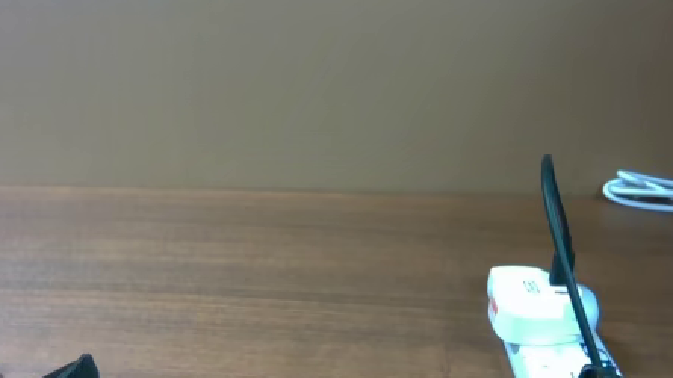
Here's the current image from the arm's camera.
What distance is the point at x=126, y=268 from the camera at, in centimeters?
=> 47.3 cm or so.
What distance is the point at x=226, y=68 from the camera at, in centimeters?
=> It's about 58.6 cm away.
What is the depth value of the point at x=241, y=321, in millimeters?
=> Maybe 400 mm.
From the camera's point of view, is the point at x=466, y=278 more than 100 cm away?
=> No.
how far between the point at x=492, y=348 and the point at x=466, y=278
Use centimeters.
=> Straight line: 9.4 cm.
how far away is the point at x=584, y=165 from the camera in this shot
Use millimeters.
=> Around 614 mm.
